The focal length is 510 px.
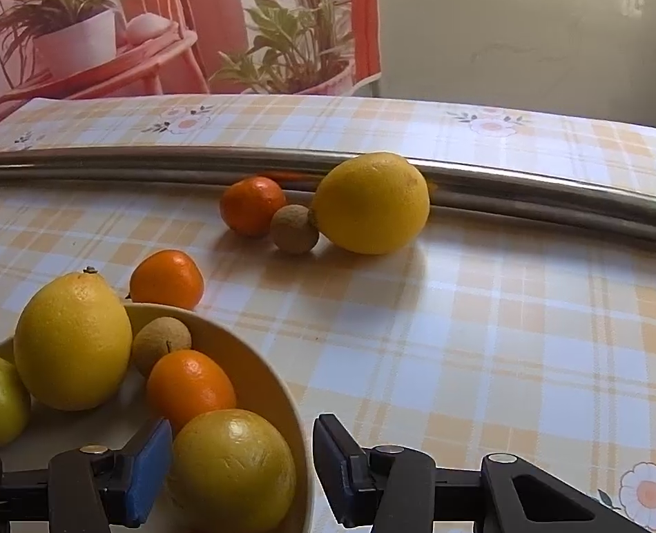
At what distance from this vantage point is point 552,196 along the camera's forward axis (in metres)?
0.285

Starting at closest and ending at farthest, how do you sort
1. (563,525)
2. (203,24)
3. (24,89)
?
(563,525), (24,89), (203,24)

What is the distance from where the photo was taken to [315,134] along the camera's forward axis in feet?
1.355

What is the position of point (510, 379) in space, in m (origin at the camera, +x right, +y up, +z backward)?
(0.085, -0.050, -0.223)

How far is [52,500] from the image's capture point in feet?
0.222

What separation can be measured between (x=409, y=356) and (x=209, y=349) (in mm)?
93

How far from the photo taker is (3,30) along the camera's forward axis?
60.6cm

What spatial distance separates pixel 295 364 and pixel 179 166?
18.6 cm

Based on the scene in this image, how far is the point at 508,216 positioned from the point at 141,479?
0.266m

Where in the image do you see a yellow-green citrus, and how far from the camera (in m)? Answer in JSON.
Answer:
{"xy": [233, 472], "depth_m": 0.154}

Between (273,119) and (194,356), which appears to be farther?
(273,119)

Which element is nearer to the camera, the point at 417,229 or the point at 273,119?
the point at 417,229

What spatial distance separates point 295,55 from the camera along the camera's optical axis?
3.407 feet

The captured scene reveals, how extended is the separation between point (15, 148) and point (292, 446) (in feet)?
1.605

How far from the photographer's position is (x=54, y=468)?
0.079 meters

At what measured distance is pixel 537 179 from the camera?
0.288m

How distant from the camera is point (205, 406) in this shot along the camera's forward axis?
0.188 meters

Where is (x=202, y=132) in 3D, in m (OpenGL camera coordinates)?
(-0.108, 0.119, -0.436)
